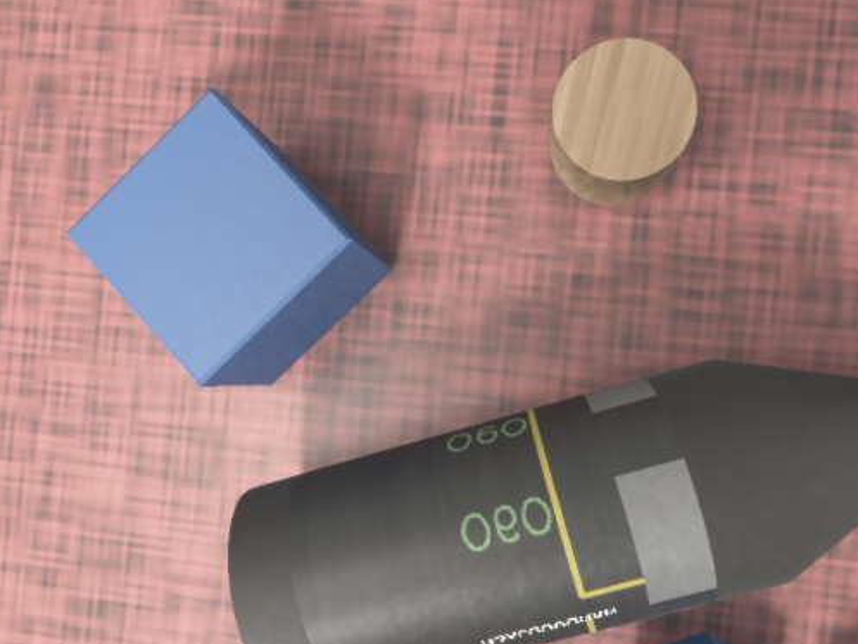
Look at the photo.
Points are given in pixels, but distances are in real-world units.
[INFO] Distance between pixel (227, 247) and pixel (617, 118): 0.10 meters
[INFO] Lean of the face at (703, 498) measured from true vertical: 88°
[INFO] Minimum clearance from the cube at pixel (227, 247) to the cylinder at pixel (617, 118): 0.06 meters
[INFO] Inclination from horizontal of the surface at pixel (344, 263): 90°
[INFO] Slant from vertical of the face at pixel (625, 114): 90°
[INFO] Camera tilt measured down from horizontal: 81°
